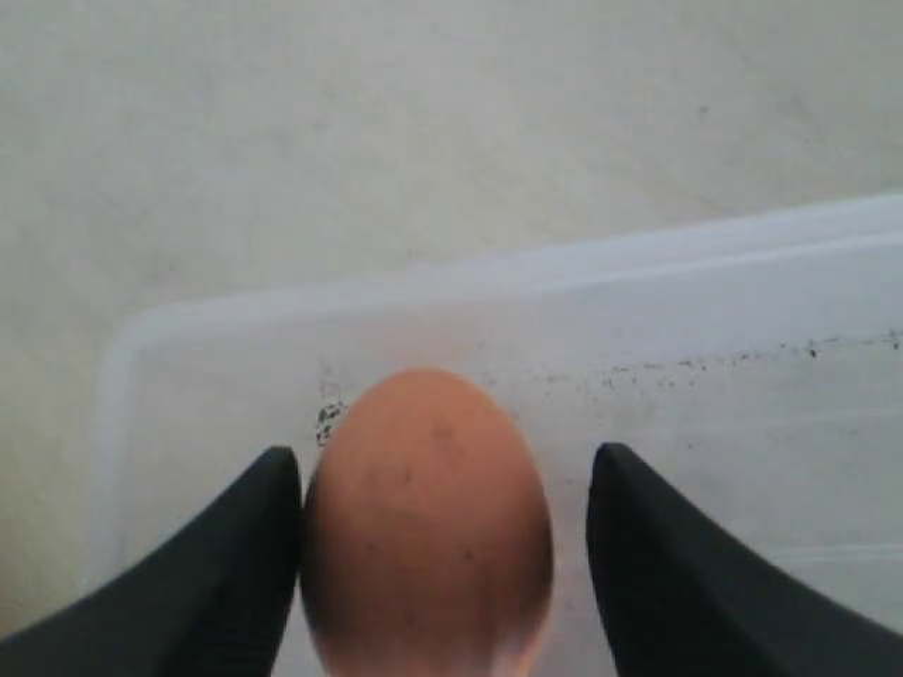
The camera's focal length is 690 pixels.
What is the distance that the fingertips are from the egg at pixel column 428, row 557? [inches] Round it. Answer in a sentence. The distance separating the egg at pixel column 428, row 557 from the fingertips is 1 in.
